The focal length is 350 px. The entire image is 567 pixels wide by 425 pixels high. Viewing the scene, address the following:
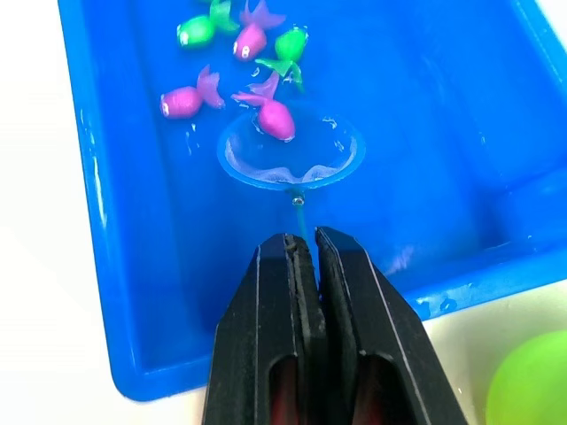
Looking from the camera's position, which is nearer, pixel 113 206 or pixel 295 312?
pixel 295 312

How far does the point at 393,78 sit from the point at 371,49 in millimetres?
25

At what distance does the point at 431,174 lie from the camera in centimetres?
19.2

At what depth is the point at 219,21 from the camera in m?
0.21

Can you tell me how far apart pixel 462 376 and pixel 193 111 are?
0.639 ft

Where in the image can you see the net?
(290, 156)

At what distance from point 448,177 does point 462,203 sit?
1.6 cm

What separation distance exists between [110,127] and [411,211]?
0.496 ft

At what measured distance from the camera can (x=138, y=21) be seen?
207 mm

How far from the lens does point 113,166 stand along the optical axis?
0.13 metres

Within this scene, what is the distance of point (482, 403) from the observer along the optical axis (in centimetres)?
16.5

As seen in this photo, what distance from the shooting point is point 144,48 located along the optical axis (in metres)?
0.20

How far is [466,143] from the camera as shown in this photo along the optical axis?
0.19 m

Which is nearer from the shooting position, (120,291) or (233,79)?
(120,291)

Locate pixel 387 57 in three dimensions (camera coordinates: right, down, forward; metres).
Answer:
(0.064, -0.095, 0.214)

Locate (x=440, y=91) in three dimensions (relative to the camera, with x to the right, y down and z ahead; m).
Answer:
(0.092, -0.069, 0.201)

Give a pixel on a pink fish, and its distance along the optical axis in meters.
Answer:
(275,118), 0.176 meters

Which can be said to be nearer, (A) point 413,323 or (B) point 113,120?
(A) point 413,323

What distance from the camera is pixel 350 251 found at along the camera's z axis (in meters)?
0.08
